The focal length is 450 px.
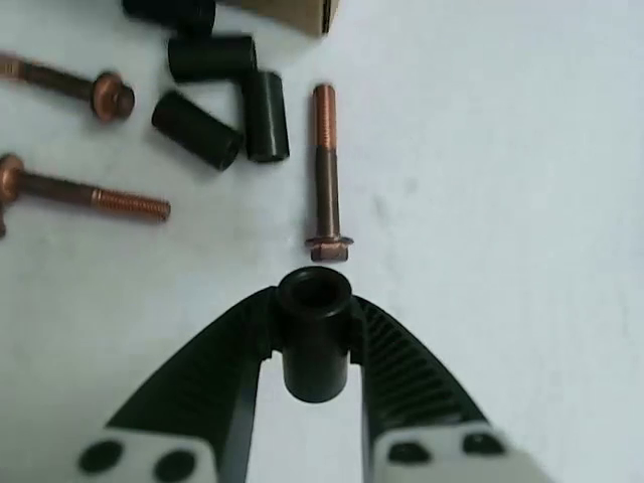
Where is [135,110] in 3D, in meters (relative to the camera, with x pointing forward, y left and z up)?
(0.199, 0.085, 0.057)

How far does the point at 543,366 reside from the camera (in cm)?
19.5

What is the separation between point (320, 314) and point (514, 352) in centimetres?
11.9

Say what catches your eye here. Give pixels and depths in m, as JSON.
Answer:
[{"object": "loose bolt", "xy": [324, 167], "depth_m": 0.191}, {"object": "black sleeve", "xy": [315, 338], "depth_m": 0.116}]

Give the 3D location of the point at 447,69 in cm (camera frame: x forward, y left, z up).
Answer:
(20.3, -5.2, 7.7)

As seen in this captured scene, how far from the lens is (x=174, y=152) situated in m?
0.198

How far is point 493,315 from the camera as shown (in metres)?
0.197

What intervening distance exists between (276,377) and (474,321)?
0.290ft

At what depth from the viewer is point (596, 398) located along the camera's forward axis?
0.637 feet

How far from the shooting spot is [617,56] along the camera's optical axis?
0.205 meters

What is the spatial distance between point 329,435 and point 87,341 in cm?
11.0

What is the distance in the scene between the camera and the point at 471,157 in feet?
0.661

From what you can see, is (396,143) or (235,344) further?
(396,143)

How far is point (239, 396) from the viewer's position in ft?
0.300

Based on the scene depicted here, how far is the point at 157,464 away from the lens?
0.072m
